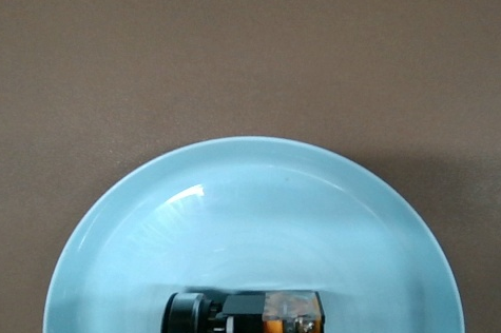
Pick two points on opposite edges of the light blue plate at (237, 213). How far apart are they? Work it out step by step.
Actual span ≈ 18.0 cm
Edge pixels: (47, 300), (459, 300)
Span in pixels = 459 − 47 = 412 px
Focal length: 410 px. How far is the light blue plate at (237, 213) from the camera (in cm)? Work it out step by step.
Distance = focal length × actual span / span in pixels = 410 × 18.0 / 412 = 17.9 cm
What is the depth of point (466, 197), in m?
0.189
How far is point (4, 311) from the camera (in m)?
0.202
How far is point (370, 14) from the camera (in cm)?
18.4
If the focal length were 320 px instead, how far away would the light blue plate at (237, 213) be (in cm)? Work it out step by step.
Distance = focal length × actual span / span in pixels = 320 × 18.0 / 412 = 14.0 cm
